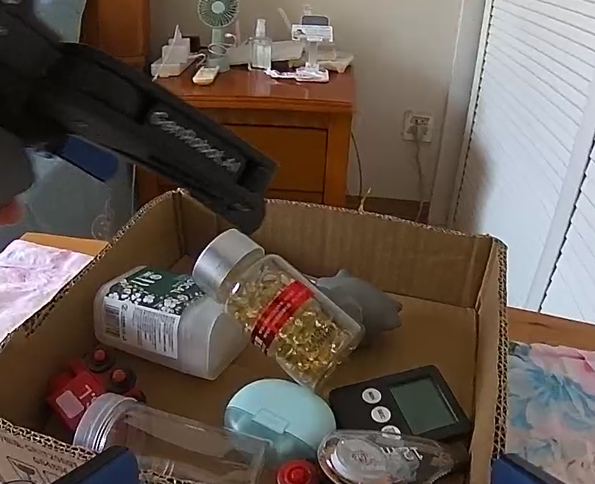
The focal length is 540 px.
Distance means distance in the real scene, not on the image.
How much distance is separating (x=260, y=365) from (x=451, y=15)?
4.214ft

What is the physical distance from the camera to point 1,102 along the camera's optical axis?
0.149 m

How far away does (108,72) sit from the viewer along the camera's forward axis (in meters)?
0.150

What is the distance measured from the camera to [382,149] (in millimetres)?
1546

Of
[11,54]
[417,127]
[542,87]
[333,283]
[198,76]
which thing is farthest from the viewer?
[417,127]

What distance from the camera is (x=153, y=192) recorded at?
1220mm

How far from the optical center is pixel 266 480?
230 mm

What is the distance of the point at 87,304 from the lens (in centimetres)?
32.7

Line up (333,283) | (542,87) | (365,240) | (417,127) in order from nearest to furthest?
(333,283) < (365,240) < (542,87) < (417,127)

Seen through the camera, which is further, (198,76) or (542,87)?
(198,76)

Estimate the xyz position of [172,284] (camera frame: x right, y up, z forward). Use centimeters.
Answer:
(-7.6, -2.5, 32.9)

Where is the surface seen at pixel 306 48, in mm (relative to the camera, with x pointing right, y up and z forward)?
(19, 468, 1264)

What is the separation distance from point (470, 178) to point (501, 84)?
0.302 meters

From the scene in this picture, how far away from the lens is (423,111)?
148.0 centimetres

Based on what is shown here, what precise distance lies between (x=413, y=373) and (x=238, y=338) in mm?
106

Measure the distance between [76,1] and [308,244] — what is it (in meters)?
1.045

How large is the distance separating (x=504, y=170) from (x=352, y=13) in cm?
58.7

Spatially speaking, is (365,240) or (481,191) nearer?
(365,240)

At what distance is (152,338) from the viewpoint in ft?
0.995

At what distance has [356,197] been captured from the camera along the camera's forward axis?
1609 mm

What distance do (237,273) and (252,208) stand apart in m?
0.103

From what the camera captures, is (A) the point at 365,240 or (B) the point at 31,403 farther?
(A) the point at 365,240

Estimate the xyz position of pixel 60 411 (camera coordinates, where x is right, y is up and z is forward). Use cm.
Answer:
(-12.8, -8.6, 26.4)
